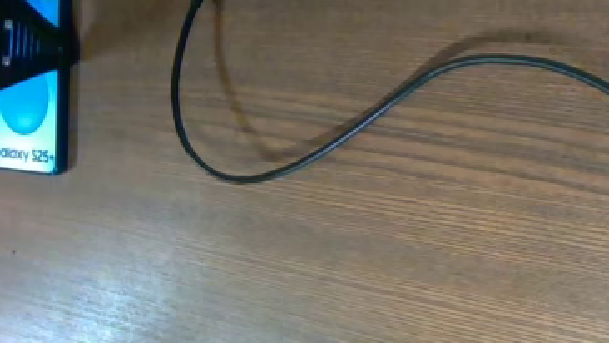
**Question:** Report the depth value at pixel (386, 325). I need it in centimetres. Round it.
**Answer:** 30

**Question:** Please tell me the depth of pixel (207, 217) as seen from the camera. I need it in centimetres. Round it.
**Answer:** 36

**Question:** How far is pixel (443, 89) away from pixel (386, 325) in centimetres? Round it.
**Answer:** 13

**Question:** For this image, determine the depth of pixel (456, 20). I need it in centimetres. Round it.
**Answer:** 28

